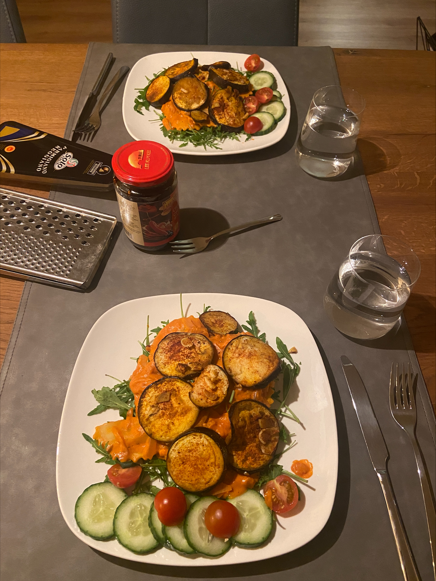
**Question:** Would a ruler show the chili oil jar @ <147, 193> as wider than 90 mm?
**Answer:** no

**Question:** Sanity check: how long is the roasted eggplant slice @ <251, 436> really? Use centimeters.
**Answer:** It's 6.4 cm long.

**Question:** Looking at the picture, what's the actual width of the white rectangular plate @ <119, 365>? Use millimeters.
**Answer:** Close to 264 mm.

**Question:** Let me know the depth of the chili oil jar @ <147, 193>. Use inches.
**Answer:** That's 22.3 in.

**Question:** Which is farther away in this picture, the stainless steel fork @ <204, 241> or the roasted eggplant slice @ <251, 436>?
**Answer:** The stainless steel fork is further away.

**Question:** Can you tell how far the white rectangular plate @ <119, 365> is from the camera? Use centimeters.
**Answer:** Somewhere near 56.0 cm.

